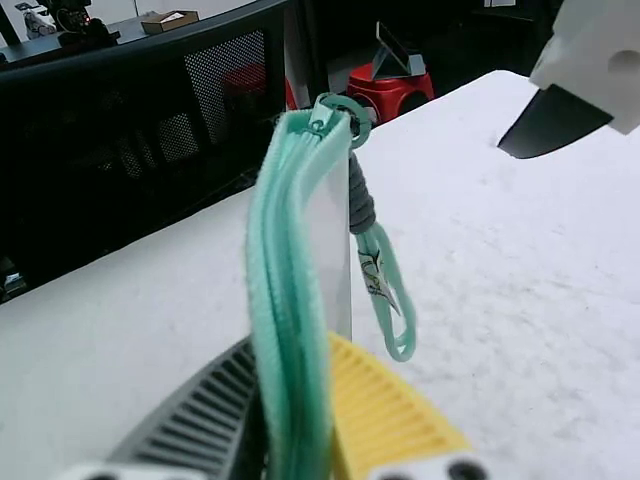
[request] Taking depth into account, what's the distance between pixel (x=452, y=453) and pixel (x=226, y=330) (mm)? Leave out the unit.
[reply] 317
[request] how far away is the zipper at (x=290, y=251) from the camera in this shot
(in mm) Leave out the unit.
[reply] 111
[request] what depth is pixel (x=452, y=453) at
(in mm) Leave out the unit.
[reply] 78
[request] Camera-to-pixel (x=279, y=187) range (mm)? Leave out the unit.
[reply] 120
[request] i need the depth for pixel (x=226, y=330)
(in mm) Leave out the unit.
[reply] 377
